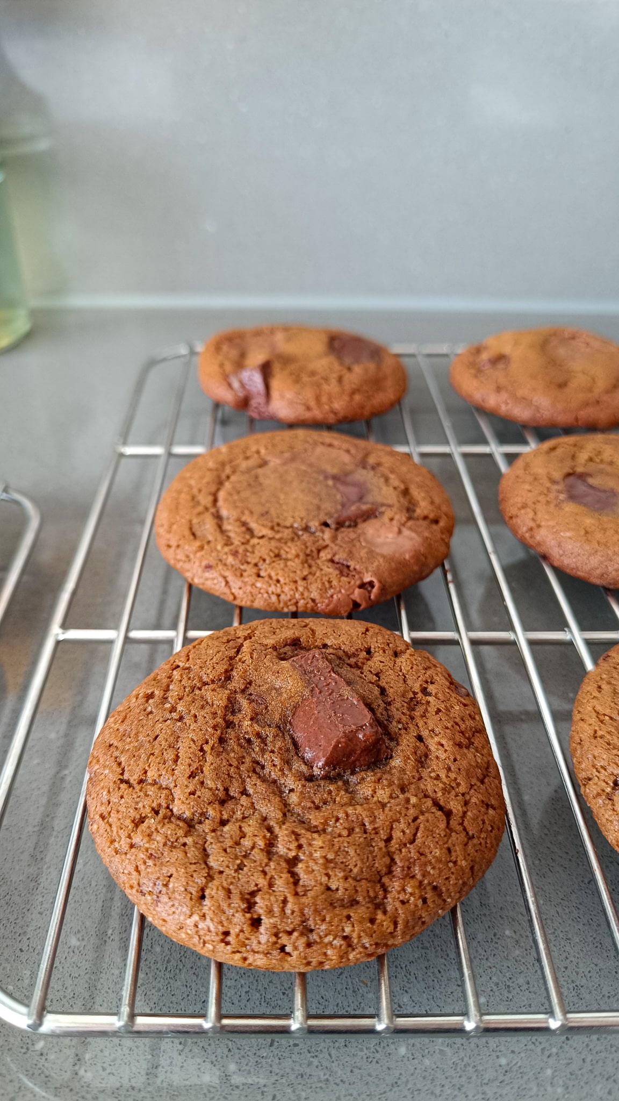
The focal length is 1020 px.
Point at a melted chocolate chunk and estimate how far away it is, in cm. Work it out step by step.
Location: (333, 721)
Opposite edges: (302, 654), (355, 770)
Size in pixels = sqrt((355 - 302)^2 + (770 - 654)^2) = 128 px
Actual size: about 2.5 cm
Depth = focal length * actual size / size in pixels = 1020 * 2.5 / 128 = 19.9 cm
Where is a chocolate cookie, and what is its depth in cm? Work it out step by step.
Location: (295, 795)
Opposite edges: (91, 805), (500, 785)
Size in pixels = sqrt((500 - 91)^2 + (805 - 785)^2) = 409 px
Actual size: about 8.1 cm
Depth = focal length * actual size / size in pixels = 1020 * 8.1 / 409 = 20.2 cm
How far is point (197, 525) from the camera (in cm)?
27.3
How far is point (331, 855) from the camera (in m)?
0.191
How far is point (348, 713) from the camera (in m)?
0.206
